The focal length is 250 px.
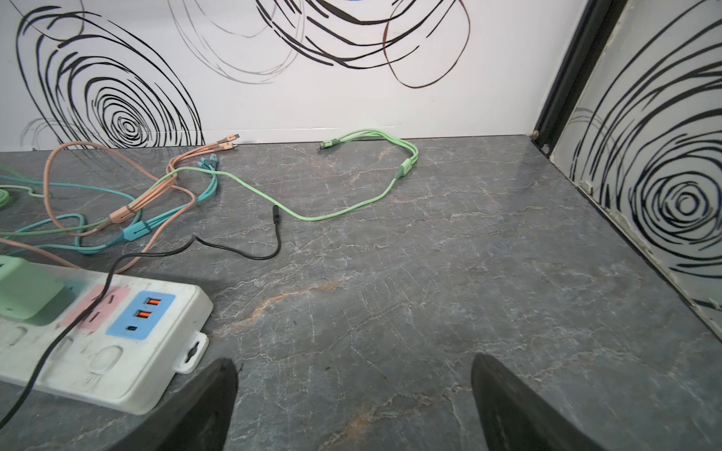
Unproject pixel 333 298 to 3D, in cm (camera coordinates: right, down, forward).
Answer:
(-1.7, 6.2, 22.0)

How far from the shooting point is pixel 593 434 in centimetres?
14.7

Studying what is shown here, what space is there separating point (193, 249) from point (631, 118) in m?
0.530

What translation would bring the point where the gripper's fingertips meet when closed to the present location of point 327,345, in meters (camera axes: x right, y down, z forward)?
(-0.018, 0.037, 0.098)

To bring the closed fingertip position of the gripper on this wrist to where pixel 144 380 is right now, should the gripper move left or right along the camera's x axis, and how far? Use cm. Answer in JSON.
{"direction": "left", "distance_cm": 13.1}

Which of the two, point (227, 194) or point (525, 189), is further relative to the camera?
point (227, 194)

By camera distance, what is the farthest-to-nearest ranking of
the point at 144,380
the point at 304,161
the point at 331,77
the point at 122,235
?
the point at 331,77 → the point at 304,161 → the point at 122,235 → the point at 144,380

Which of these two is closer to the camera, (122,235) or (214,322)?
(214,322)

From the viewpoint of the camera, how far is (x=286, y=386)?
0.572 feet

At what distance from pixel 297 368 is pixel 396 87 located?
400 mm

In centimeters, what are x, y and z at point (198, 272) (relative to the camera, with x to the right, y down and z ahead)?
(-15.3, 4.5, 24.9)

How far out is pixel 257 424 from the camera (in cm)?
16.0

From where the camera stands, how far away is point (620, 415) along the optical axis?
15.2cm

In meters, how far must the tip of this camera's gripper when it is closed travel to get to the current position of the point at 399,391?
0.097

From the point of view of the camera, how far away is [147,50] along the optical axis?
0.412 meters

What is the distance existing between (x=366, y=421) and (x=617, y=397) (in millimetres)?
159

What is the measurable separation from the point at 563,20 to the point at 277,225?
1.515 ft

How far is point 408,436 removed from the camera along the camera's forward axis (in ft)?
0.498

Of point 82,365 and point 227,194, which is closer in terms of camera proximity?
point 82,365

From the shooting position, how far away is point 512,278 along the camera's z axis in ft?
0.732

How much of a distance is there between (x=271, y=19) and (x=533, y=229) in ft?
1.433

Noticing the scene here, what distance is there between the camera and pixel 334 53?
39.3 centimetres

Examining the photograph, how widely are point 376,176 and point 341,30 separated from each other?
0.215m

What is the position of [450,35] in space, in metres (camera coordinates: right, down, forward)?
(0.142, -0.257, 0.367)

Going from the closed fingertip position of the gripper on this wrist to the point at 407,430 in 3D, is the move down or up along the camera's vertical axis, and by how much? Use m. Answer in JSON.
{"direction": "down", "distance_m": 0.068}

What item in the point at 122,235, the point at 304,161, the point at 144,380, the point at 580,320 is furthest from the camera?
the point at 304,161

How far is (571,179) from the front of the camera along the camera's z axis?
393 mm
